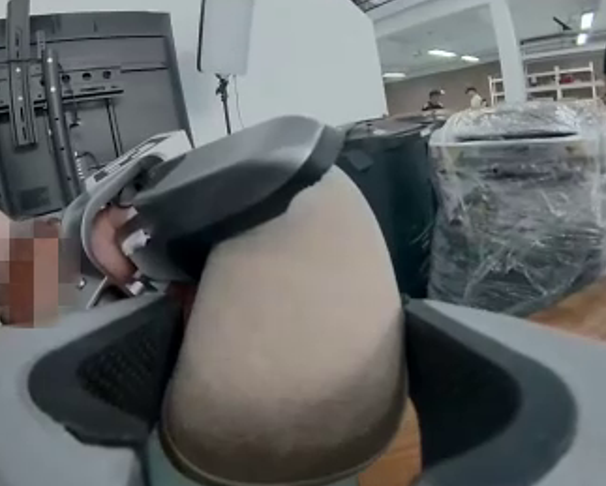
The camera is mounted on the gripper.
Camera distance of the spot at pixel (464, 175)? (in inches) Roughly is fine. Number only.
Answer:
27
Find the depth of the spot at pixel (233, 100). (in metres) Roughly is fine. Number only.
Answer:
1.17
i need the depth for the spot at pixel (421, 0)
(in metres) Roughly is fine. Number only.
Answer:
2.86
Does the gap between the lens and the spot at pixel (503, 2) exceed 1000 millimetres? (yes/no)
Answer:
yes
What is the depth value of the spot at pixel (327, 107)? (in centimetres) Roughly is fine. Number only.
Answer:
177
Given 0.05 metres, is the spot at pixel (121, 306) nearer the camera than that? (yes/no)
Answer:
no
